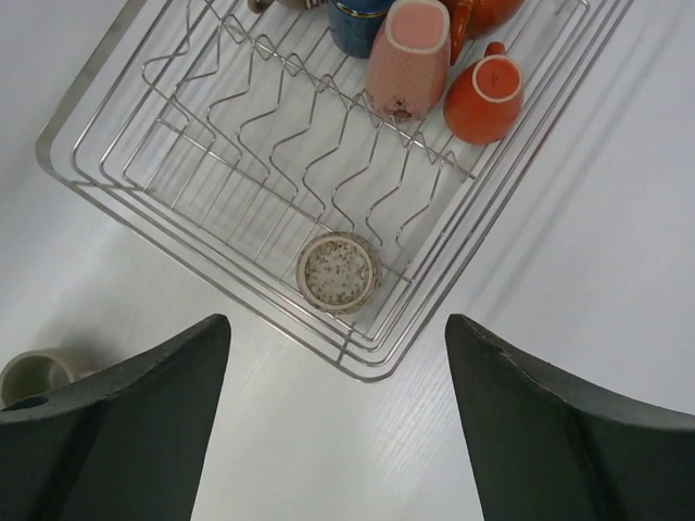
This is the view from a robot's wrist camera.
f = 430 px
Considering the location of the dark blue cup seen at 355,21, what displacement along the camera's left/right, up/down and forward/back would the speckled cup seen at 339,266 need to reach it?
A) 0.013 m to the right, 0.192 m down, 0.007 m back B) 0.013 m to the right, 0.192 m up, 0.007 m back
Answer: B)
Estimate the width of the speckled cup seen at 339,266: is it below 0.03 m?
A) No B) Yes
Answer: A)
To be placed on the speckled cup seen at 339,266, does the beige cup seen at 33,373 have to go down or up in the frame?
A) down B) up
Answer: B)
Does the beige cup seen at 33,373 have to move left or right to be centred horizontally in the picture?
A) left B) right
Answer: B)
